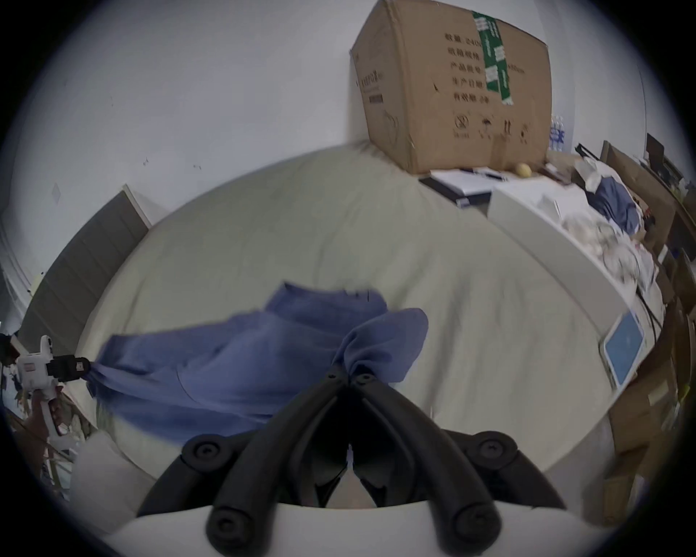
<question>How far away from the viewer does pixel <468, 413> sit?</question>
<answer>0.131 m</answer>
<question>Let me check the distance from pixel <435, 382> to pixel <523, 326>.</question>
<answer>0.120 m</answer>
<question>Can you estimate how far pixel <441, 125> is from pixel <237, 208>?</question>
<answer>0.601 m</answer>
<question>How much distance separates the camera from pixel <330, 155>?</question>
<answer>0.748 m</answer>
<question>What's the as-the-crow-flies distance from pixel <468, 413> to pixel <330, 155>?</question>
<answer>0.892 m</answer>
